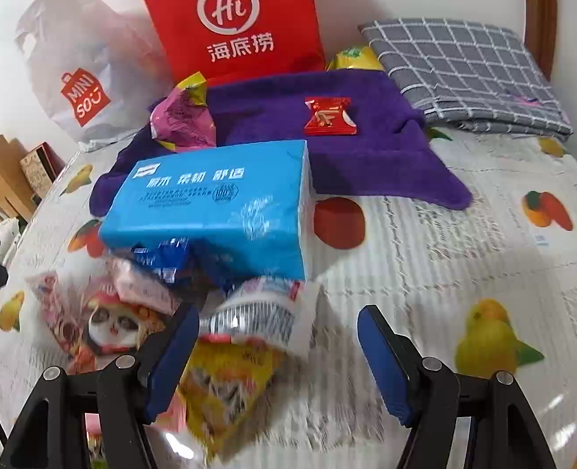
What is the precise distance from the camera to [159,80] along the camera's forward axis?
356mm

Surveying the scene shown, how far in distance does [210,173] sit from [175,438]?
177 millimetres

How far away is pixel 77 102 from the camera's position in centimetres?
31.9

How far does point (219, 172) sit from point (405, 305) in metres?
0.151

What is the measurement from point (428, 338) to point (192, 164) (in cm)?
20.1

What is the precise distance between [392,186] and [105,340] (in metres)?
0.238

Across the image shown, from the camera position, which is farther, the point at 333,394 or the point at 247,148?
the point at 247,148

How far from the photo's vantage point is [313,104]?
0.291 metres

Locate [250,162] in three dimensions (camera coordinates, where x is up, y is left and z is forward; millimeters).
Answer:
(49, 25, 178)

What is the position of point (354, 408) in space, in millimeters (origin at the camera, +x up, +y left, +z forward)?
(-97, -38, 128)

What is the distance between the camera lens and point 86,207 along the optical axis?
0.289 metres

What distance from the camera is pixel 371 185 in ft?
0.713

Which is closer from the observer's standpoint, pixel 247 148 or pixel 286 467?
pixel 286 467

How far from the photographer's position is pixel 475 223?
0.189 meters

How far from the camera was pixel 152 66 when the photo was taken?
33.8cm

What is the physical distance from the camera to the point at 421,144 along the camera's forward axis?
8.03 inches

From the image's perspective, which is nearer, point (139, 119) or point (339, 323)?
point (339, 323)

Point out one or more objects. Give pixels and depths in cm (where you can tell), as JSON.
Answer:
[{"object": "yellow packet", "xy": [228, 388], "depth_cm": 11.0}, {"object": "small red packet", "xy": [330, 117], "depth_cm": 27.3}, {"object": "blue tissue pack", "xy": [220, 206], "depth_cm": 15.8}, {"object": "clear-and-white packet", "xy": [259, 317]}, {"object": "grey checked pillow", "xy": [463, 68], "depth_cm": 28.8}, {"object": "purple towel", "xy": [361, 148]}]
